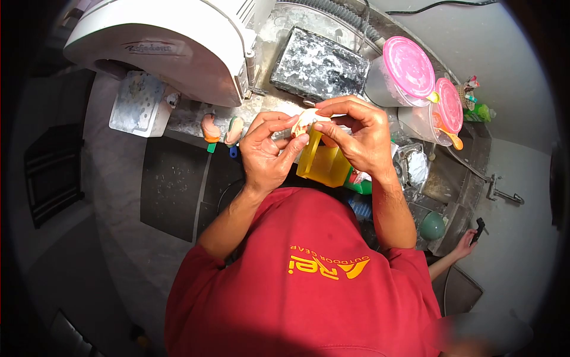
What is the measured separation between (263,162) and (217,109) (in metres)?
0.257

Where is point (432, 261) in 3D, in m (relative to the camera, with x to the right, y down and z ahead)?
(0.690, 0.360, 0.591)

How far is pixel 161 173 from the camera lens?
1.222 metres

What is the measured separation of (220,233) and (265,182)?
13.9cm

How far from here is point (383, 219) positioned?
11.83 inches

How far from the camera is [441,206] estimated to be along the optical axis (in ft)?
1.952

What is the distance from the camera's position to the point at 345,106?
0.213 meters

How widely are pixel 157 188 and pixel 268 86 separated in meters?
1.338

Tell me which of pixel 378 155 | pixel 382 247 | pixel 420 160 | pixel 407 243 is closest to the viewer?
pixel 378 155

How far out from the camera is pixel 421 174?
43.3 cm

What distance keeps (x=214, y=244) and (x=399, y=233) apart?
358 mm

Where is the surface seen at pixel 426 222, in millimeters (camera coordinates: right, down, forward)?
(579, 156, 573)

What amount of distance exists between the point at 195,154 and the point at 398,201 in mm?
1326

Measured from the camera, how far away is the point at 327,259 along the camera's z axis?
0.264 metres

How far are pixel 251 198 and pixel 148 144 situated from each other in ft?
4.477

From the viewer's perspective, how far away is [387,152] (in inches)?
8.61

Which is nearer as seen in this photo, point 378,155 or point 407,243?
point 378,155

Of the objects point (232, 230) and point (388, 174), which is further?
point (232, 230)

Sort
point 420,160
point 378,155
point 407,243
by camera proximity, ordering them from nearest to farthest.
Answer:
point 378,155
point 407,243
point 420,160

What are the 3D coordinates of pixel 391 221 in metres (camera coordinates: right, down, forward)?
(0.196, 0.068, 0.290)

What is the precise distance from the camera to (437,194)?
74.8cm

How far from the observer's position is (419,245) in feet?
2.088

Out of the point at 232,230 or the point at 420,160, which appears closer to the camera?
the point at 232,230
